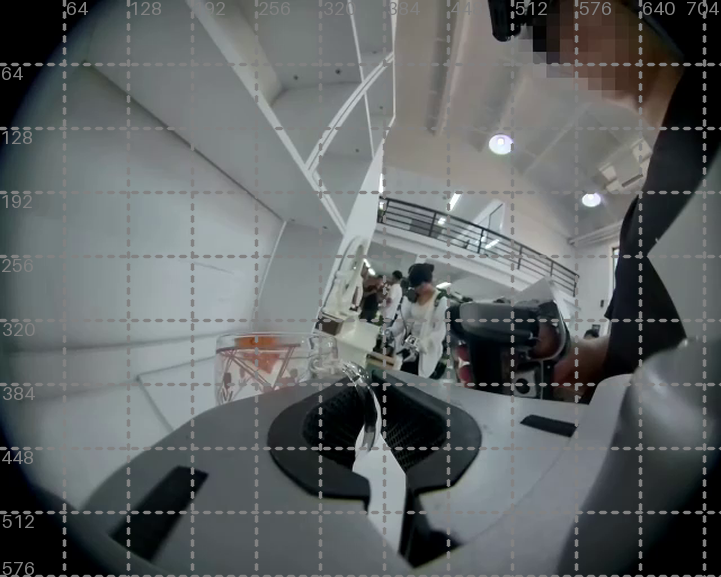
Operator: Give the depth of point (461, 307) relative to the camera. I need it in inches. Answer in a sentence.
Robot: Its depth is about 4.9 inches.
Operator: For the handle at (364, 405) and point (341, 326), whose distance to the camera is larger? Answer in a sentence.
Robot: Point (341, 326) is deeper.
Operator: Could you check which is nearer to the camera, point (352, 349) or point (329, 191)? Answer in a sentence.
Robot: It's point (329, 191).
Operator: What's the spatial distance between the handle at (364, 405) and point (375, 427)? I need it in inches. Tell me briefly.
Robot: Straight line: 0.6 inches.
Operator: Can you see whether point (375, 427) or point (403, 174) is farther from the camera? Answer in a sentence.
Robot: I think point (403, 174).
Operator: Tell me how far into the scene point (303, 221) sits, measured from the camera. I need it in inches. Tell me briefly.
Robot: 20.7 inches, roughly.
